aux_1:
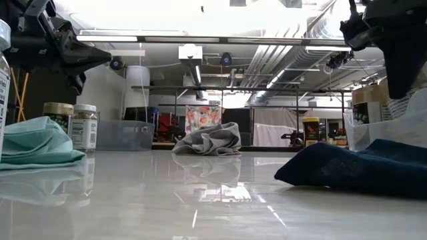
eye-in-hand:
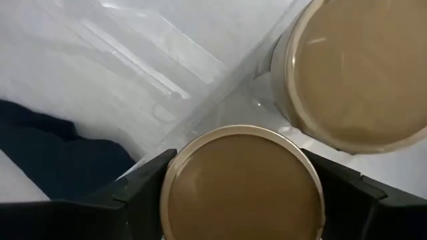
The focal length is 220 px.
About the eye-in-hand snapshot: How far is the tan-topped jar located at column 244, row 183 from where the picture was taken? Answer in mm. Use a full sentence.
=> Along the camera's viewing axis, the tan-topped jar located at column 244, row 183 is 84 mm out.
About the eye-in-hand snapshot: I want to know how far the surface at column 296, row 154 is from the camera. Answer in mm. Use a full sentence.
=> The distance between the lens and the surface at column 296, row 154 is 82 mm.
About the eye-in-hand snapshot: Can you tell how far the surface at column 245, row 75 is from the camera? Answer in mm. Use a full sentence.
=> The z-distance from the camera to the surface at column 245, row 75 is 184 mm.
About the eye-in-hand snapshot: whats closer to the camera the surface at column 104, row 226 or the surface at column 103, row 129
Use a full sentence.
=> Of the two, the surface at column 104, row 226 and the surface at column 103, row 129, the one nearest the camera is the surface at column 104, row 226.
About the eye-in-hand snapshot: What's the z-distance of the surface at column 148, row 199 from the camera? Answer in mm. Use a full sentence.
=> The range from the camera to the surface at column 148, row 199 is 71 mm.
